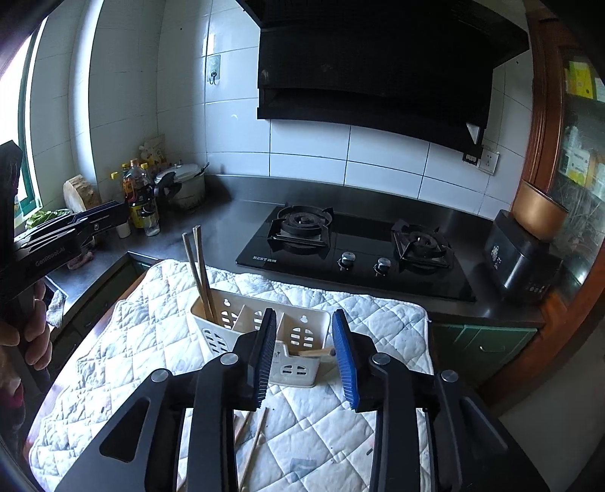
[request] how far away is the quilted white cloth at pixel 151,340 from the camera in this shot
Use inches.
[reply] 15.4in
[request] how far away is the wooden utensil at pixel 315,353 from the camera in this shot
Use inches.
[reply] 11.7in
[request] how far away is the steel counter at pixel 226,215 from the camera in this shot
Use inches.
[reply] 35.9in
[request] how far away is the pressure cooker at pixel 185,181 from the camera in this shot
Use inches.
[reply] 33.7in
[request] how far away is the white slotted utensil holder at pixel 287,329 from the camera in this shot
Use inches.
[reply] 13.3in
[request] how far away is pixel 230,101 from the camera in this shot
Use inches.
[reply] 32.0in
